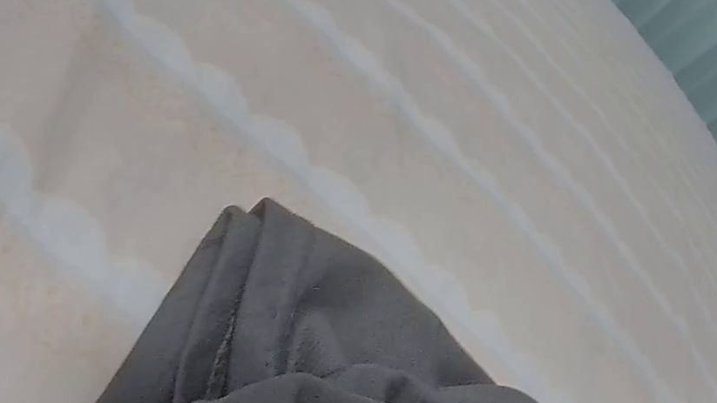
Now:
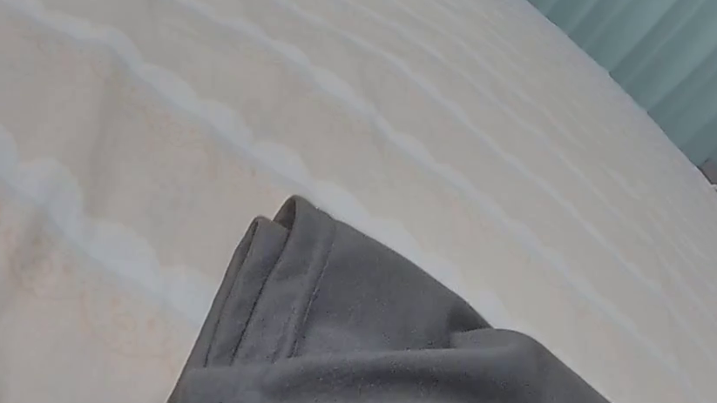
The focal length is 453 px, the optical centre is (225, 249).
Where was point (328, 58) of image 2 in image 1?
[358, 23]
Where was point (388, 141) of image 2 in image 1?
[410, 126]
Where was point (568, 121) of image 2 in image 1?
[621, 125]
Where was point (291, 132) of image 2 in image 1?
[295, 107]
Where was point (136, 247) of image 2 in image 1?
[84, 231]
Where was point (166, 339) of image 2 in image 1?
[100, 338]
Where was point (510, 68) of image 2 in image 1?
[568, 57]
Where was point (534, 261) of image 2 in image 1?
[552, 283]
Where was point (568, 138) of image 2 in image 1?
[618, 144]
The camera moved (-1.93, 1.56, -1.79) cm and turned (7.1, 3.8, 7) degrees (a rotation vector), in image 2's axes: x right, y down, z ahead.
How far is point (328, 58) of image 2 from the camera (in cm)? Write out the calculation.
Same point in image 1: (358, 23)
Lens distortion: too large to triangulate
Depth by eye: about 25.2 cm
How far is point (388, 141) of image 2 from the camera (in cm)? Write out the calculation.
Same point in image 1: (410, 126)
Lens distortion: too large to triangulate
Depth by eye: about 22.6 cm
